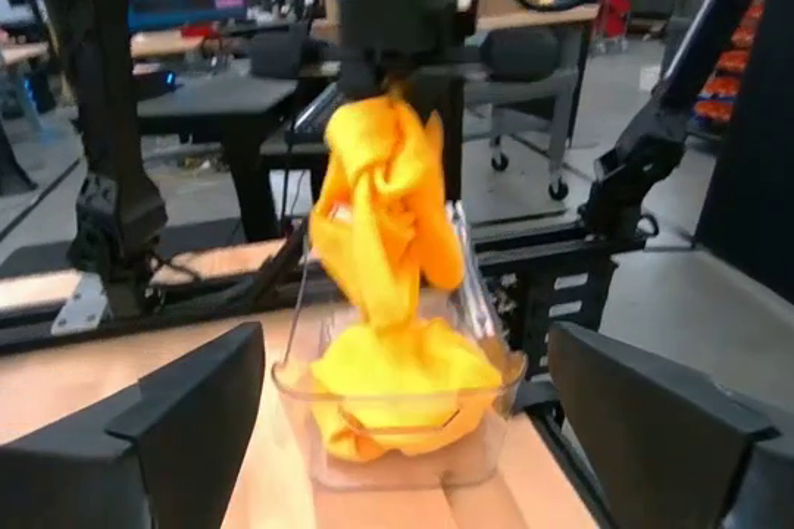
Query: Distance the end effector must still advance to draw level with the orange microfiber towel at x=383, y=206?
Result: 204 millimetres
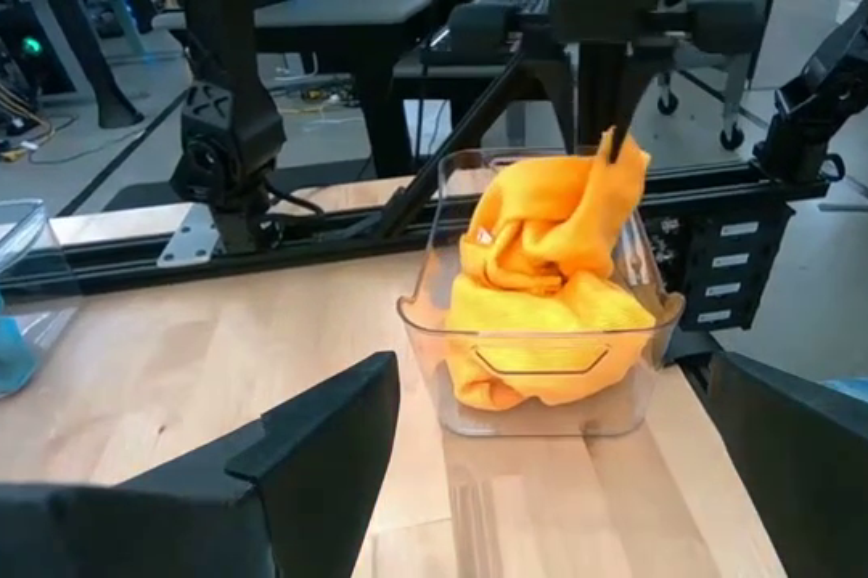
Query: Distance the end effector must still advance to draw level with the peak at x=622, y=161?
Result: 262 millimetres
